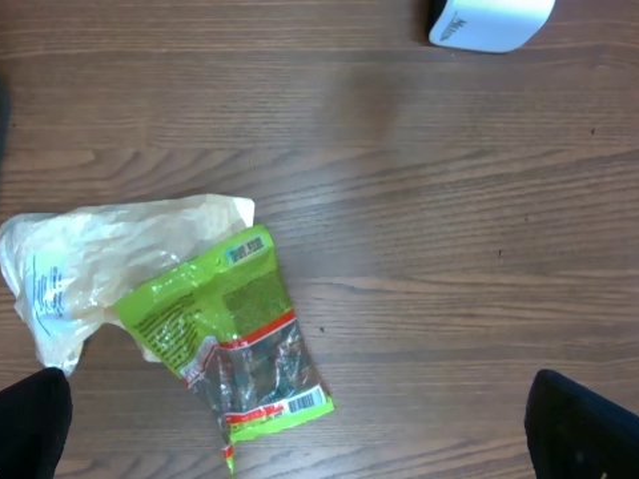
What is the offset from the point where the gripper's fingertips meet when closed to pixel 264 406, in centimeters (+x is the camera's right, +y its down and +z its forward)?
(-4.4, 12.0, 29.9)

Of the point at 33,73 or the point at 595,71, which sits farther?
the point at 595,71

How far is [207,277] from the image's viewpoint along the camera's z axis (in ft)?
1.199

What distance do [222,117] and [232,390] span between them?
0.251 meters

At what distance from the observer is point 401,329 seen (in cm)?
42.1

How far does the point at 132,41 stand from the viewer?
38.1 centimetres

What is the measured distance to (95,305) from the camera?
0.356 meters

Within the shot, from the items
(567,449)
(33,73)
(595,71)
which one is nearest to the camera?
(567,449)

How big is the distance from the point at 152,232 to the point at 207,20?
200 millimetres

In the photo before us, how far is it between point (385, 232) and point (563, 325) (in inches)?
8.02

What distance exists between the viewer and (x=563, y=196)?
43.7 centimetres

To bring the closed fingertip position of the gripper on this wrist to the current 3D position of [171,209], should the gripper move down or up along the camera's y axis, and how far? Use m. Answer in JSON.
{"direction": "up", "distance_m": 0.061}

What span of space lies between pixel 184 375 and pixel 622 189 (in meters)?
0.460

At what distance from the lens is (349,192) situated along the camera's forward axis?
410mm

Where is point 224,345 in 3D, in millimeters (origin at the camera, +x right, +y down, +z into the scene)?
(-84, 93, 376)

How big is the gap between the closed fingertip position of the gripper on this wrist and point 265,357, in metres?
0.307

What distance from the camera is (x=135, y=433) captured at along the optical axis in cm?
39.2

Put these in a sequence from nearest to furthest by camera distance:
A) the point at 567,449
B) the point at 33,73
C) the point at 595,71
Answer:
the point at 567,449 < the point at 33,73 < the point at 595,71

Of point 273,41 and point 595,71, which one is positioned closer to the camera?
point 273,41

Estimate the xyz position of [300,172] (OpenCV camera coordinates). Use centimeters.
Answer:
(-1.9, -6.3, 40.4)

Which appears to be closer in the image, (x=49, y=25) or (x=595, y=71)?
(x=49, y=25)

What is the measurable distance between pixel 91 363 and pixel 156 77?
0.270 metres

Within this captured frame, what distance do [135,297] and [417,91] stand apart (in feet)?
1.040

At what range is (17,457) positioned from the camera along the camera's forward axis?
7.7 centimetres

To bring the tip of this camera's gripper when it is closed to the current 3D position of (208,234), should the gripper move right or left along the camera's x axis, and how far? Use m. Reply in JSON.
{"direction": "left", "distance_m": 0.094}

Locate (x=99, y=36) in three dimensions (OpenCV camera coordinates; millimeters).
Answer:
(-199, -184, 377)

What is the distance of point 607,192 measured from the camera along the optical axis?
44.3 centimetres
